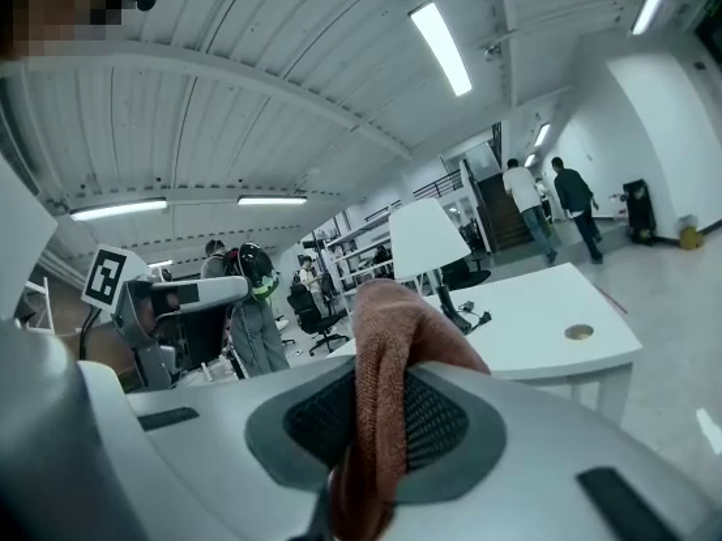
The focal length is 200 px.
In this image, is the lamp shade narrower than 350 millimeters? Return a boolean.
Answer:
True
